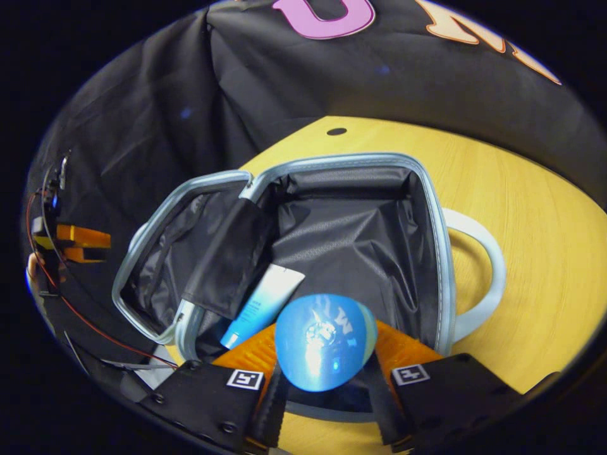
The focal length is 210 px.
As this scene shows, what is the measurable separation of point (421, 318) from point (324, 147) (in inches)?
18.24

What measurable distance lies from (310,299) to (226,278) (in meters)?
0.137

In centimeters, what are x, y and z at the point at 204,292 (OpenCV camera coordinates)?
(-9.8, 7.0, 17.4)

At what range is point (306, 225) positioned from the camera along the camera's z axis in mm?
276

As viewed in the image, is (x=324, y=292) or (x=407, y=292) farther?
(x=324, y=292)

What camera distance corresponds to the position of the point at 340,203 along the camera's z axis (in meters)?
0.287

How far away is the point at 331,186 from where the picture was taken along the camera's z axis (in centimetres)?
28.2

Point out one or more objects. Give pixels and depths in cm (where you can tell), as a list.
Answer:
- black cloth wall (311, 76)
- blue bottle (324, 341): 7.3 cm
- yellow wooden table (539, 240)
- pale loop handle (482, 272): 17.8 cm
- suitcase (355, 227): 25.1 cm

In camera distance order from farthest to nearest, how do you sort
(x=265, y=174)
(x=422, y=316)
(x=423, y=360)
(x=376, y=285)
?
(x=265, y=174) > (x=376, y=285) > (x=422, y=316) > (x=423, y=360)

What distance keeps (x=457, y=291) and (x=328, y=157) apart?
26.0 cm

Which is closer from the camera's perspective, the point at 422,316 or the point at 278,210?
the point at 422,316

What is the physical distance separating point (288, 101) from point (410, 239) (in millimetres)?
732

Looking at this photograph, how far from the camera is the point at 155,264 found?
256 mm

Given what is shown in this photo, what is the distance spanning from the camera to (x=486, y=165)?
27.5 cm

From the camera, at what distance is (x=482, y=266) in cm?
18.2

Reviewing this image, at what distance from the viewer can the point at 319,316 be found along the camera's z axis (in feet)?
0.268

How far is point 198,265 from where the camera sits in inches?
7.52

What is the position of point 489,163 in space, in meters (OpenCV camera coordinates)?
(0.386, -0.161, 0.275)
